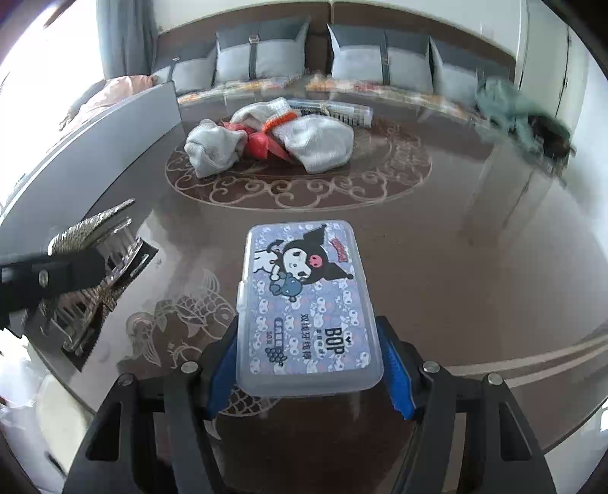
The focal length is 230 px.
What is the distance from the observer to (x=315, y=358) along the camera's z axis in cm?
8.4

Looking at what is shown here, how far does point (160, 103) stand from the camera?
11.96 inches

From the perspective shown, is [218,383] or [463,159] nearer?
[218,383]

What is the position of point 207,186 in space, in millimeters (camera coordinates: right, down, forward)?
(-100, -74, 209)

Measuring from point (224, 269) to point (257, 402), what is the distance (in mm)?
86

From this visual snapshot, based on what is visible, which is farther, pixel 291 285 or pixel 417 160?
pixel 417 160

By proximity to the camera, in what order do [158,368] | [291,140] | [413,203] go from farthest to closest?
1. [291,140]
2. [413,203]
3. [158,368]

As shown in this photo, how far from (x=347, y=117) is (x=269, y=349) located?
33.7cm

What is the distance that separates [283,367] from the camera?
8.3 centimetres

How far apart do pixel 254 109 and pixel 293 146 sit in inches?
3.57

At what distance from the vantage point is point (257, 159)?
0.231m

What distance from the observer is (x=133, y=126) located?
0.258 meters

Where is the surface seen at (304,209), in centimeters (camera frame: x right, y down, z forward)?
(-0.2, -4.0, 18.3)

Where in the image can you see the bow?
(87, 230)

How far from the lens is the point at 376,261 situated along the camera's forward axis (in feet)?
0.497

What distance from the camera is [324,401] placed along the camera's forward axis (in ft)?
0.329

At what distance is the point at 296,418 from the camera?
9.5cm

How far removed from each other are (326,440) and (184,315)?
10.8 cm
